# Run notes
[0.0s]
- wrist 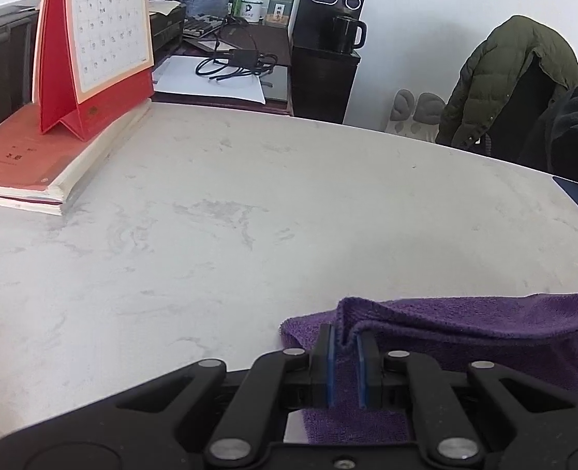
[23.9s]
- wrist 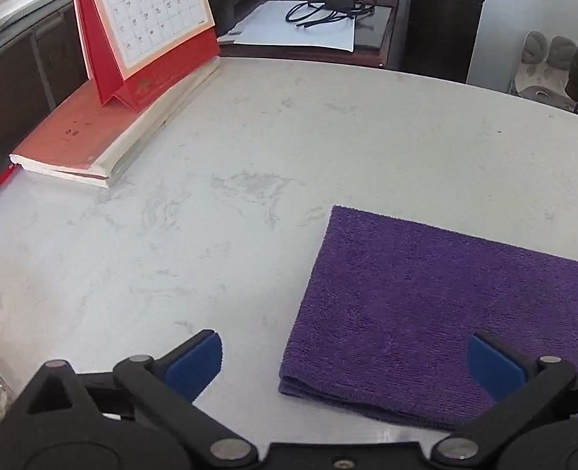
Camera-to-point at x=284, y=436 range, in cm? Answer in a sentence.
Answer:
The camera is separated from the point at x=284, y=436 by 21.1 cm.
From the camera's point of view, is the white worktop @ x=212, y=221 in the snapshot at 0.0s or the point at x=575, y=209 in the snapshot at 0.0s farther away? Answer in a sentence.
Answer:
Of the point at x=575, y=209 in the snapshot at 0.0s and the white worktop @ x=212, y=221 in the snapshot at 0.0s, the more distant from the viewpoint is the point at x=575, y=209 in the snapshot at 0.0s.
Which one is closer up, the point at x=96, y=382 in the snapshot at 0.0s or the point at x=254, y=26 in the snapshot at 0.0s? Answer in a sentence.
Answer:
Of the point at x=96, y=382 in the snapshot at 0.0s and the point at x=254, y=26 in the snapshot at 0.0s, the camera is closer to the point at x=96, y=382 in the snapshot at 0.0s.
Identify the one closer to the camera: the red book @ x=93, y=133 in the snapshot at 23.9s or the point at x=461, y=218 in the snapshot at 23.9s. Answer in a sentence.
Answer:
Of the red book @ x=93, y=133 in the snapshot at 23.9s and the point at x=461, y=218 in the snapshot at 23.9s, the shallower in depth is the point at x=461, y=218 in the snapshot at 23.9s.
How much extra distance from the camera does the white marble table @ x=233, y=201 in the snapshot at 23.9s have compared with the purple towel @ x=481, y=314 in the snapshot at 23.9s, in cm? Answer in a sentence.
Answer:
The difference in camera distance, the white marble table @ x=233, y=201 in the snapshot at 23.9s minus the purple towel @ x=481, y=314 in the snapshot at 23.9s, is 10.0 cm.
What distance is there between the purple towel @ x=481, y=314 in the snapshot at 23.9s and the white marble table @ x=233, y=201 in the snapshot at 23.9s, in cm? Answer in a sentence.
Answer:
In the real scene, the purple towel @ x=481, y=314 in the snapshot at 23.9s and the white marble table @ x=233, y=201 in the snapshot at 23.9s are separated by 22.8 cm, point to point.
